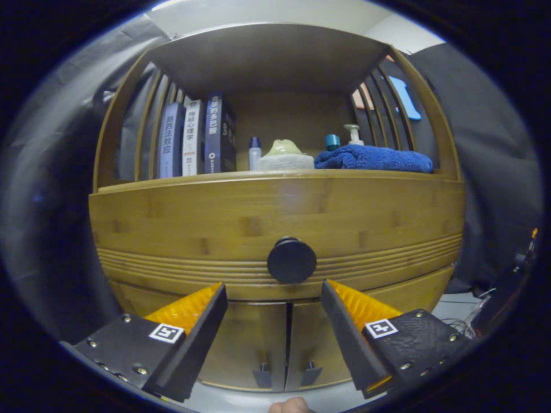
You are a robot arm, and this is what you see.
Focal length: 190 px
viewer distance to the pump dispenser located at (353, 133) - 18 inches.
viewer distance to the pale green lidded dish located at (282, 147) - 9 inches.
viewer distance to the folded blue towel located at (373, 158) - 9 inches.
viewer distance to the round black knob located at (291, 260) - 6 inches.
